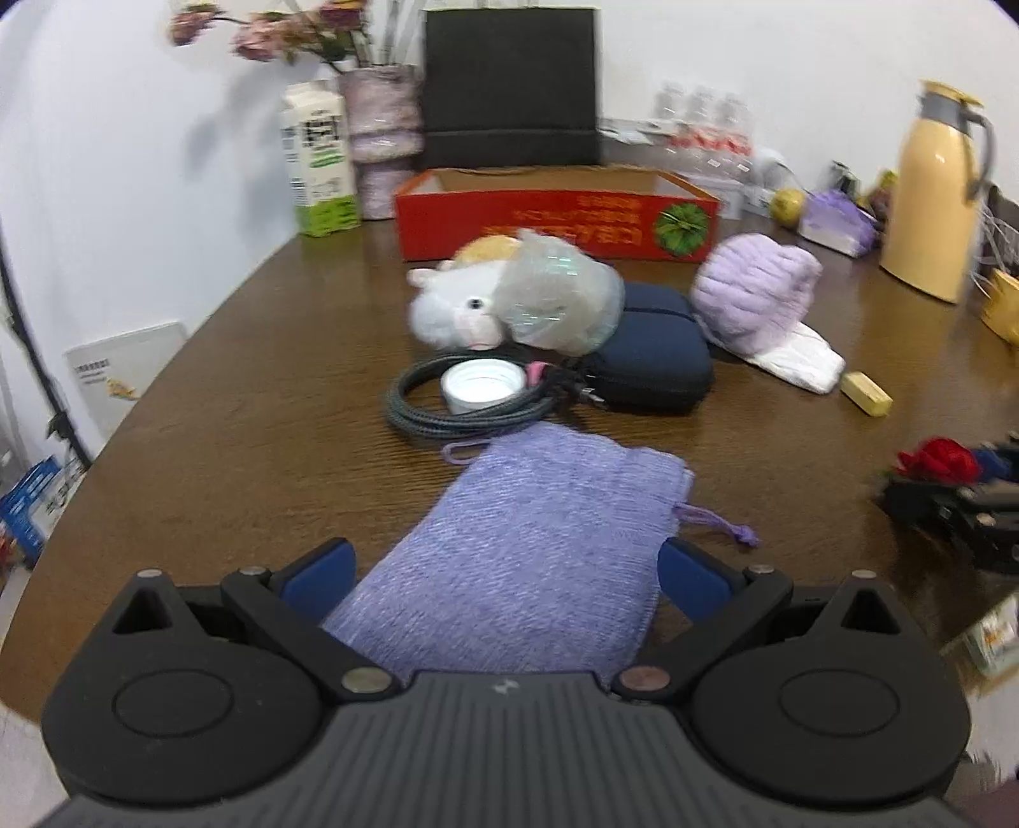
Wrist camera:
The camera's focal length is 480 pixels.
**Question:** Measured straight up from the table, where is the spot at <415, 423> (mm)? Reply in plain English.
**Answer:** Its height is 17 mm.

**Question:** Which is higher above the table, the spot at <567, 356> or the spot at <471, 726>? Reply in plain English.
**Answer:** It's the spot at <471, 726>.

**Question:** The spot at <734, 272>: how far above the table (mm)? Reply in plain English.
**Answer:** Its height is 56 mm.

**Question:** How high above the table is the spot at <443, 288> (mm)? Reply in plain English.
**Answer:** Its height is 52 mm.

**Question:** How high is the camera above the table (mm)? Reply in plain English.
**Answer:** It's 147 mm up.

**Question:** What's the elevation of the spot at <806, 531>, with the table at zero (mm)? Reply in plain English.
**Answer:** Its height is 0 mm.

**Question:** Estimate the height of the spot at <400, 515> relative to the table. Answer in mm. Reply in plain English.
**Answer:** Its height is 0 mm.

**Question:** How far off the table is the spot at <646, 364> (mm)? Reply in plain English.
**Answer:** It's 30 mm up.

